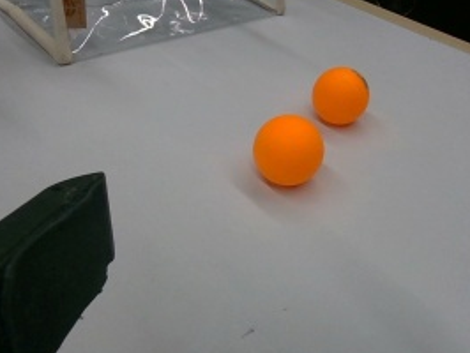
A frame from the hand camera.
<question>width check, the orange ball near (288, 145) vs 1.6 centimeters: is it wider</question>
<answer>Yes</answer>
